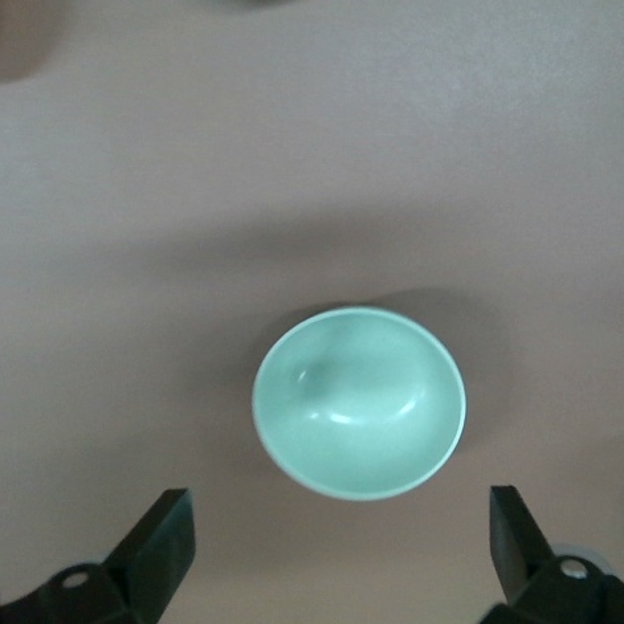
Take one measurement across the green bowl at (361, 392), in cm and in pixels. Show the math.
True span ≈ 14.1 cm
Opposite edges: (253, 404), (465, 404)
Span in the image = 465 - 253 = 212 px
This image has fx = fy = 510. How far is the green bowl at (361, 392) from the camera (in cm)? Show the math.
Distance from the camera = focal length * true span / span in the image = 510 * 14.1 / 212 = 33.9 cm
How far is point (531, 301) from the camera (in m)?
0.351
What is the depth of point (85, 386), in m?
0.382
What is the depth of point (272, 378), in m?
0.349
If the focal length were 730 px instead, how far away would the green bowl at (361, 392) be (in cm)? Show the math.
Distance from the camera = focal length * true span / span in the image = 730 * 14.1 / 212 = 48.6 cm
